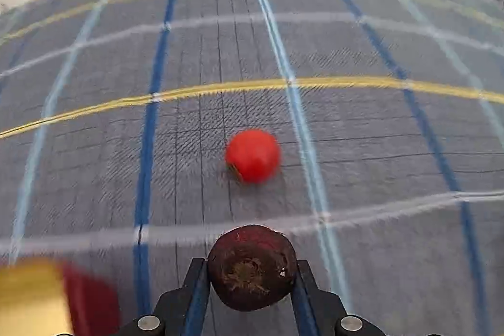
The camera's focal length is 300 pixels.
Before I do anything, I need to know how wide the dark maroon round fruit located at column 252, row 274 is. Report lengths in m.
0.033

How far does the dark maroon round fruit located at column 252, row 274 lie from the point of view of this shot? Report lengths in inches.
4.1

